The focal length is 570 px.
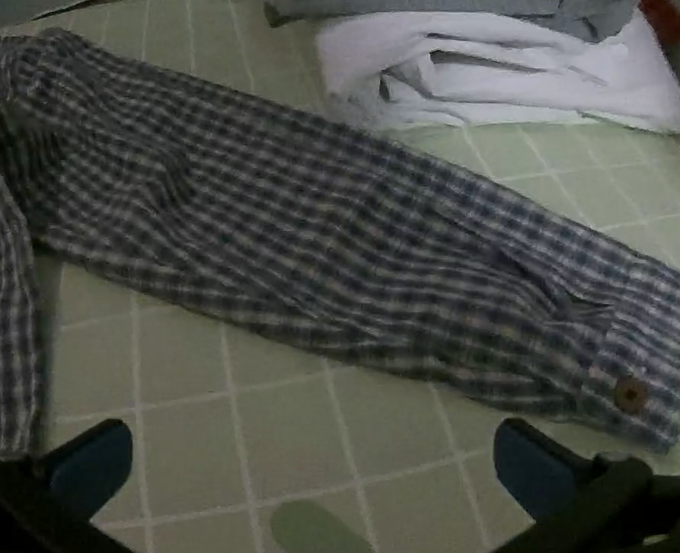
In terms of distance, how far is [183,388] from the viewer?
208 millimetres

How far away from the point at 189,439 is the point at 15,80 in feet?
0.94

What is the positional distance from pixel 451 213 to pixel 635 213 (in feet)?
0.36

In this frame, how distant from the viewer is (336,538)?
0.17 meters

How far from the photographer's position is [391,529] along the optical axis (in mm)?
174

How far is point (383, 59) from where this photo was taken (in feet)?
0.91

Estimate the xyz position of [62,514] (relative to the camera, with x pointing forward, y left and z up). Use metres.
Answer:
(0.067, 0.038, -0.033)

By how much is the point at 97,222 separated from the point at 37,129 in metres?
0.09

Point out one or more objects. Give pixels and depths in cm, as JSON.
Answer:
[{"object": "buttoned cuff", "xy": [641, 365], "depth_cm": 18.8}]

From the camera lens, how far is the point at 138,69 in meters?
0.34

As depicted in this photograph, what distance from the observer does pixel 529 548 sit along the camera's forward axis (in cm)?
6.2

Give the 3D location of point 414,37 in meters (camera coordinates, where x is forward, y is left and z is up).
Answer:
(0.277, -0.040, 0.125)

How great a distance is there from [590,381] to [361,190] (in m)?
0.14

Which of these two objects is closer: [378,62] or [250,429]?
[250,429]

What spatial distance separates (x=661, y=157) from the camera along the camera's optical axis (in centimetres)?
30.4

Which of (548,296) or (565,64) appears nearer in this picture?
(548,296)

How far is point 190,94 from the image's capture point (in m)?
0.32

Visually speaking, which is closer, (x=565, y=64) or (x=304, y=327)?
(x=304, y=327)
